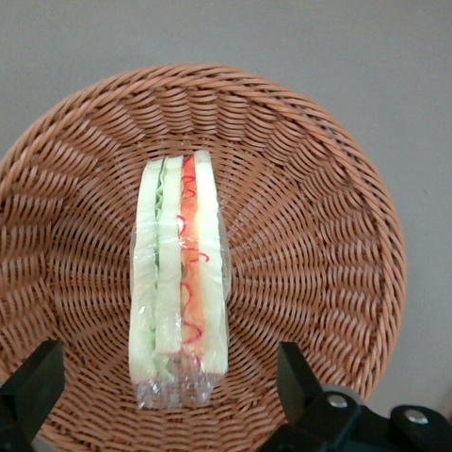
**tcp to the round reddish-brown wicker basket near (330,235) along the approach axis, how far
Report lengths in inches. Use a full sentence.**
The approach-axis offset between the TCP and the round reddish-brown wicker basket near (330,235) is 4.7 inches.

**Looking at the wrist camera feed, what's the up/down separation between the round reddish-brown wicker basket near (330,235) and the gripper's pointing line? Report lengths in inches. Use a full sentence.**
The TCP, moving up or down in the tool frame to center on the round reddish-brown wicker basket near (330,235), needs to go 1.2 inches up.

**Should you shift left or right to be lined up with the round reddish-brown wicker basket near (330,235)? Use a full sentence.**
The round reddish-brown wicker basket near (330,235) lies to the gripper's right.

